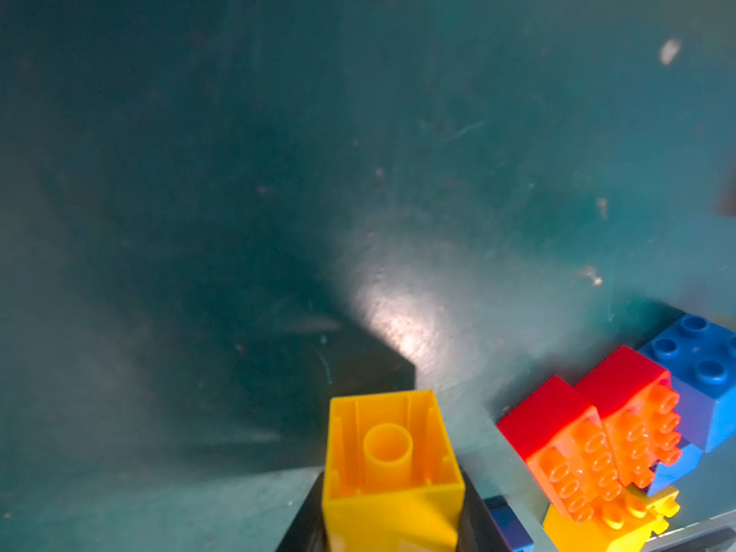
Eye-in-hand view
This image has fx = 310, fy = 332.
Range to pixel (716, 31)?
Answer:
84mm
For this image, determine the depth of pixel (430, 187).
Answer:
79mm
Of pixel (466, 69) and pixel (538, 307), which sits deeper in the scene?
Answer:
Pixel (538, 307)
What distance is there between pixel (466, 69) and pixel (538, 307)?
Answer:
75mm
camera to pixel (395, 506) distance pls
Answer:
67mm
what is distance of pixel (549, 129) to the camera
Answer:
82mm
Find out if pixel (320, 365) is farther than 50mm from the camera
Answer yes or no.
Answer:
Yes
